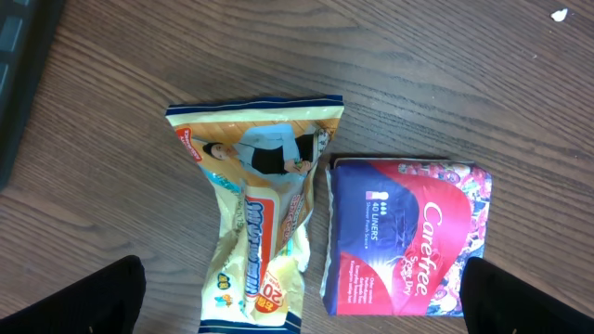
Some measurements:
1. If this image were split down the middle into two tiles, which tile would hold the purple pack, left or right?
right
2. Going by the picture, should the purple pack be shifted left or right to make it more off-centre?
right
